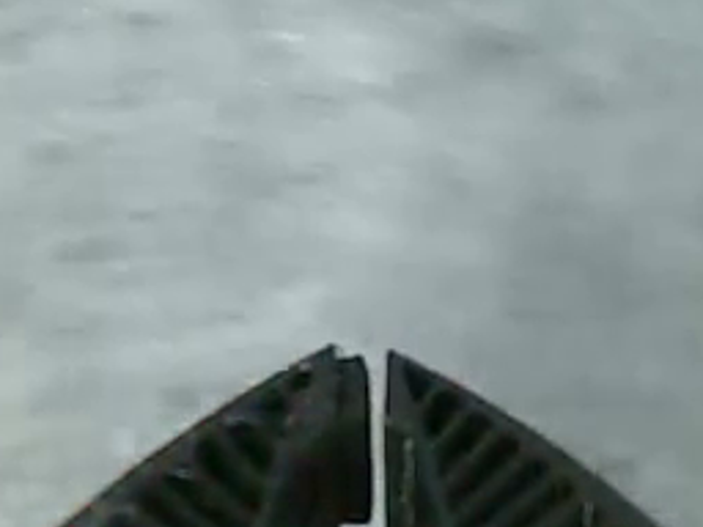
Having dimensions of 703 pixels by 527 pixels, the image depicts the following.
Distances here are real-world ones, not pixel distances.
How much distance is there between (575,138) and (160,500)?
3.22 inches

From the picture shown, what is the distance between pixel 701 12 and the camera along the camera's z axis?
0.543 ft

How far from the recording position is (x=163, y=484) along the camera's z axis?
109mm

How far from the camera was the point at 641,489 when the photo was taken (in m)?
0.161

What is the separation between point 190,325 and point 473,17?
0.056m

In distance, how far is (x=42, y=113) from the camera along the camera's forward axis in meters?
0.170

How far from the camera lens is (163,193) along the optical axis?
168 millimetres

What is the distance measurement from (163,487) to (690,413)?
0.080m

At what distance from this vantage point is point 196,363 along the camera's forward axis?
0.544 ft

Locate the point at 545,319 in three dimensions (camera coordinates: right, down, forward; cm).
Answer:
(2.5, 0.7, 16.3)

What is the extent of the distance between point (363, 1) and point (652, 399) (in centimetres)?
6.6

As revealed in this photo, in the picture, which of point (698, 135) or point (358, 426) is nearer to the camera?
point (358, 426)

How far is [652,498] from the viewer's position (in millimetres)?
161

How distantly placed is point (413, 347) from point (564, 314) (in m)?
0.020

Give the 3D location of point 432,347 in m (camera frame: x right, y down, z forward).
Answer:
(0.011, 0.011, 0.164)

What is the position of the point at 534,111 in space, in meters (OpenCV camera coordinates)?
(0.024, -0.020, 0.165)

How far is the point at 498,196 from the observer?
164 millimetres

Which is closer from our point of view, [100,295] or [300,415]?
[300,415]

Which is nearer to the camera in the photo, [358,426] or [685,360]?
[358,426]

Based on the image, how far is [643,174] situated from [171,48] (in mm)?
66

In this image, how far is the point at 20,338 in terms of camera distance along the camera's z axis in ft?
0.550
